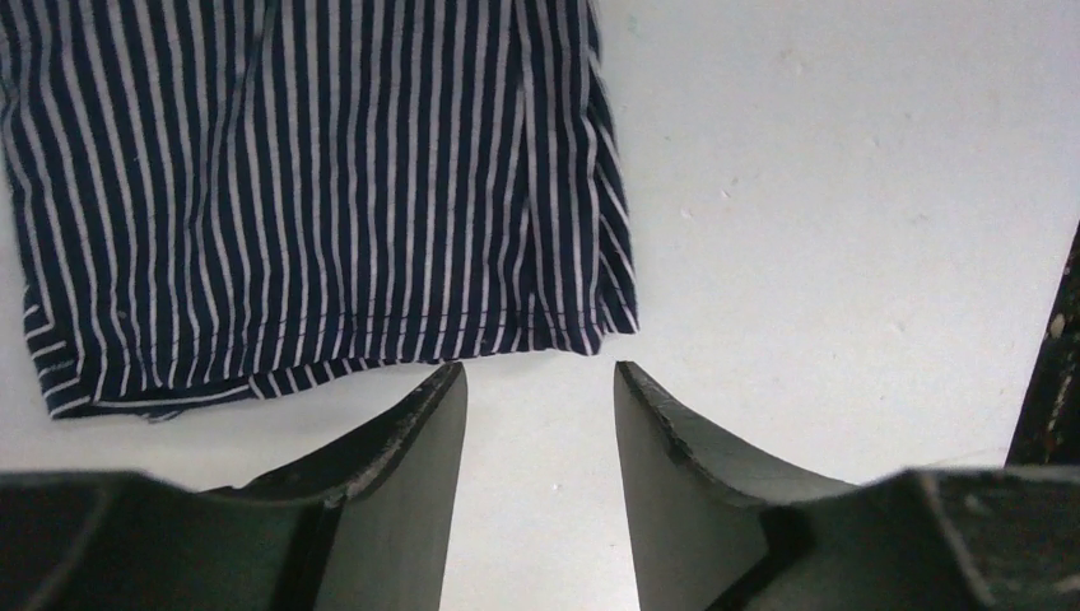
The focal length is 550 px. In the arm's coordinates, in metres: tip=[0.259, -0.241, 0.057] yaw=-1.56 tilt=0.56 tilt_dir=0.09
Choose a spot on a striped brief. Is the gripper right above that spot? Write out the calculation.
Striped brief: pixel (316, 183)
Spot straight below the gripper: (545, 326)
Error right in the image ≈ -0.073 m
Error up in the image ≈ 0.049 m
Image right, in the arm's axes = (cos(yaw), sin(yaw)) = (cos(-1.56), sin(-1.56)) = (0.011, -1.000)
Image up, in the arm's axes = (-sin(yaw), cos(yaw)) = (1.000, 0.011)
Move = error right × image right + error up × image up = -0.073 × (0.011, -1.000) + 0.049 × (1.000, 0.011) = (0.048, 0.074) m
Target = tip + move = (0.259, -0.241) + (0.048, 0.074) = (0.307, -0.167) m
Distance to move = √(0.048² + 0.074²) = 0.088 m
Lined up (within 0.02 m)? 0.088 ≥ 0.02, so no
